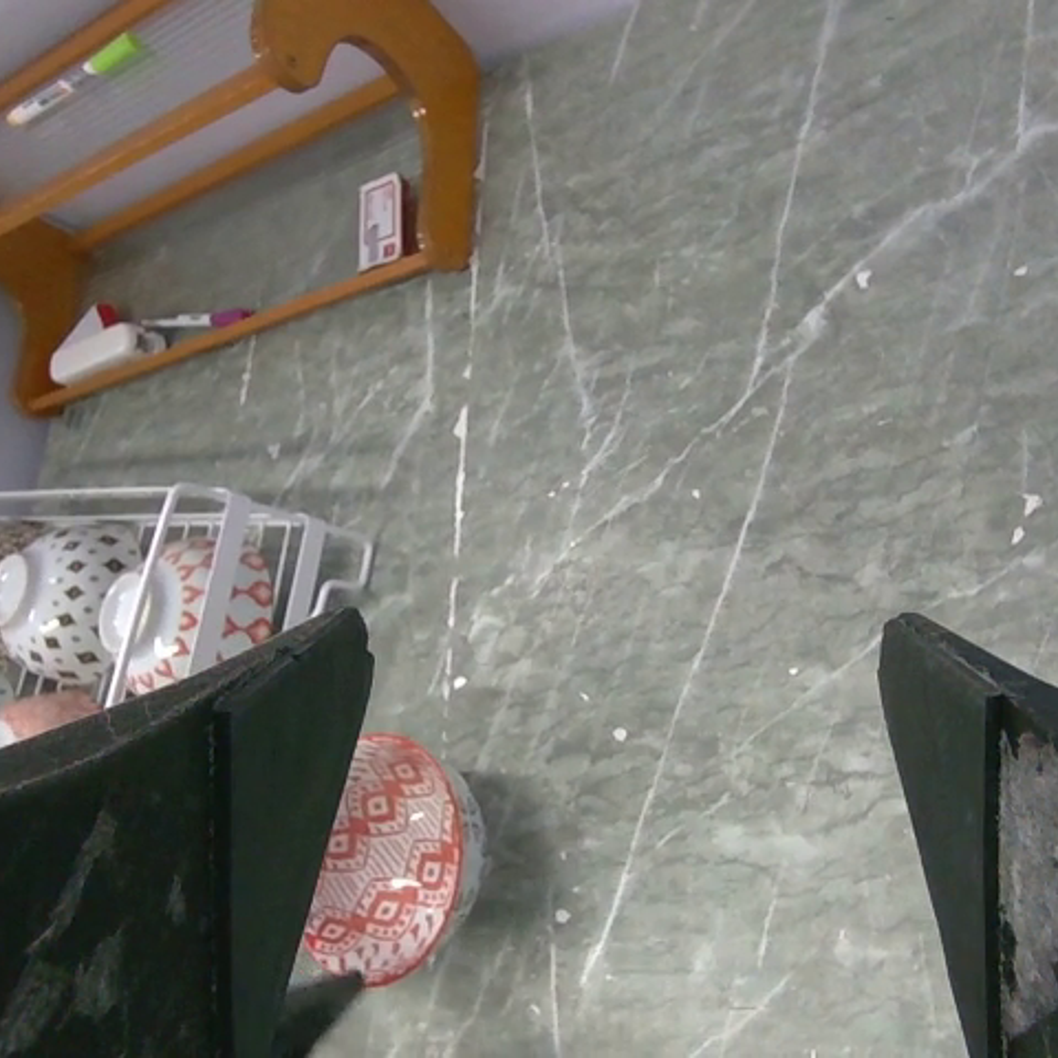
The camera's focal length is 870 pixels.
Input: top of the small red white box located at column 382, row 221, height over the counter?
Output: approx. 27 mm
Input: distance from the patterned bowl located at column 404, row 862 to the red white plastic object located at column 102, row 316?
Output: approx. 621 mm
